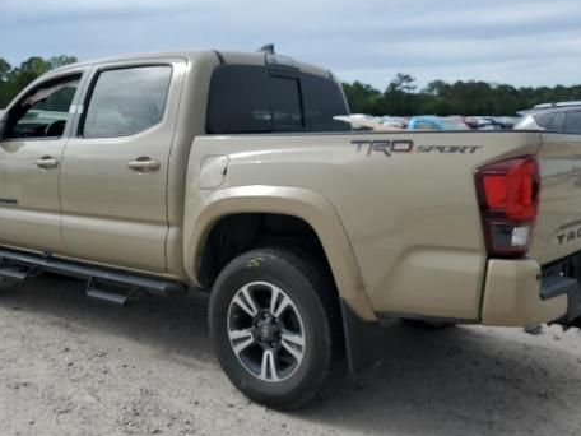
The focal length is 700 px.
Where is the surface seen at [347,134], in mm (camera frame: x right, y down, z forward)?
(274, -405, 3419)

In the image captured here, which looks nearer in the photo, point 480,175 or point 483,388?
point 480,175

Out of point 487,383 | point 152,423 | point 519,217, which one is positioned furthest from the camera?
point 487,383

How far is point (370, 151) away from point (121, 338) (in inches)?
101

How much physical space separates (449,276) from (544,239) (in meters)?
0.49

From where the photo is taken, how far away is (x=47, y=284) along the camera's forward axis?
6.44m

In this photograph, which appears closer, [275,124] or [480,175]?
[480,175]

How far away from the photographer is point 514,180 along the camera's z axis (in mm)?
3006

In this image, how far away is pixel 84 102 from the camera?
4770 mm

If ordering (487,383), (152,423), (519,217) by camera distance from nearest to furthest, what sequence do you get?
(519,217)
(152,423)
(487,383)

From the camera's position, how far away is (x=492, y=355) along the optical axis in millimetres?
4791

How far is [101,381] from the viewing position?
4159mm

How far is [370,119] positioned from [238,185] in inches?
44.6

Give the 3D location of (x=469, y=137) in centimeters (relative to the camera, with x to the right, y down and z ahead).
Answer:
(78, -35, 308)

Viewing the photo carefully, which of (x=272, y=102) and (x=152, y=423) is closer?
(x=152, y=423)

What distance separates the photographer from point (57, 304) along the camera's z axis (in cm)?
582

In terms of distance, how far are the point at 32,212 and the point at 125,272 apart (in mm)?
1011

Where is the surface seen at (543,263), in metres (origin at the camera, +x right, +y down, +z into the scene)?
(1.17, 0.21, 3.31)

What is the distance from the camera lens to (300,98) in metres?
4.95

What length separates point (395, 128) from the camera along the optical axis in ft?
11.6

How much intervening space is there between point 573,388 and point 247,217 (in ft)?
7.21

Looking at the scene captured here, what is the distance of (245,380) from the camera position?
3.85 metres

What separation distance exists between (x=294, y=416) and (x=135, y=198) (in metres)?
1.61
